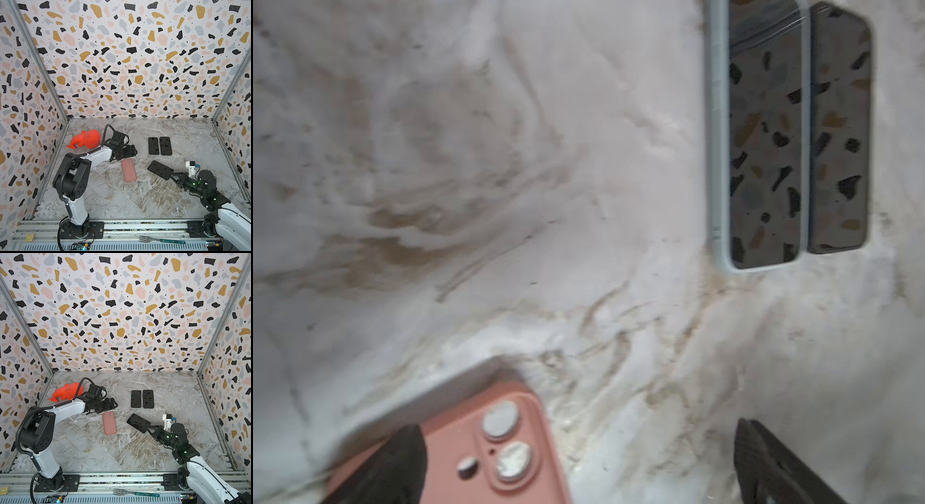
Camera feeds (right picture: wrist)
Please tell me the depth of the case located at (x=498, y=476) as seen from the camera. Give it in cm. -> roughly 14.5 centimetres
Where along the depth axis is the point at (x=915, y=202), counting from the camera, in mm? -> roughly 334 millimetres
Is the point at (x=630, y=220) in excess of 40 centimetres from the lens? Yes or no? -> no
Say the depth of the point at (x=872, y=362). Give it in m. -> roughly 0.303 metres
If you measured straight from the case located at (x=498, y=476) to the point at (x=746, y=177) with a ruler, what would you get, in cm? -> roughly 17.8 centimetres
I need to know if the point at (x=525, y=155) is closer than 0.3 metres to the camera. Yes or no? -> yes
